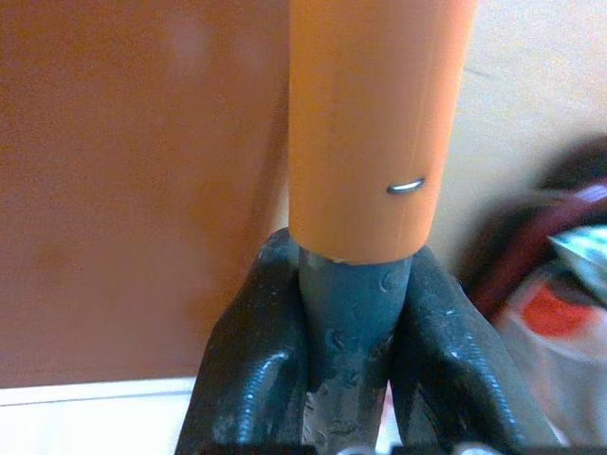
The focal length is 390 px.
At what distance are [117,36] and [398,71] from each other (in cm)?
49.0

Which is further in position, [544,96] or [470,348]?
[544,96]

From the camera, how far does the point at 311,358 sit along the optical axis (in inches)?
2.87

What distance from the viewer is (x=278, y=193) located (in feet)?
2.116

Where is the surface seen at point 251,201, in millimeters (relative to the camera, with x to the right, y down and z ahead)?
(-92, -45, 639)

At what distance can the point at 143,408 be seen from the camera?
82.2 centimetres

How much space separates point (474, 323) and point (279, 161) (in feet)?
1.845

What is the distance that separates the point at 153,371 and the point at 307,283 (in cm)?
88.9

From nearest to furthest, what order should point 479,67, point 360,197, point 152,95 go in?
point 360,197, point 152,95, point 479,67

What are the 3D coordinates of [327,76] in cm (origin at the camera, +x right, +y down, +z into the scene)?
(0.3, -2.4, 6.0)

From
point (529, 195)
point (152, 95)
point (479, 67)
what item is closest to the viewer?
point (152, 95)

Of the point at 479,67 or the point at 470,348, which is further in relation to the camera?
the point at 479,67

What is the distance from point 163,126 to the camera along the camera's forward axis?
0.523m

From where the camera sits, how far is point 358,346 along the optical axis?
6.9cm

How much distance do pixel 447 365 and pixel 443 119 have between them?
0.038m

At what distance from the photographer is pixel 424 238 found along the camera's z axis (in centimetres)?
6.3

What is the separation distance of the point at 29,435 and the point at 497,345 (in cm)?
95.7

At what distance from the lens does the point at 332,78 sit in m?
0.060

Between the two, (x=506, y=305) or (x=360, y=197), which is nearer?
(x=360, y=197)

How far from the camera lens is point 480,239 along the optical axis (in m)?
0.834

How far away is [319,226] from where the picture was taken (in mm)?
59

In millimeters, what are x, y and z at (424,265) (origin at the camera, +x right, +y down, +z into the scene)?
(21, 7, 71)
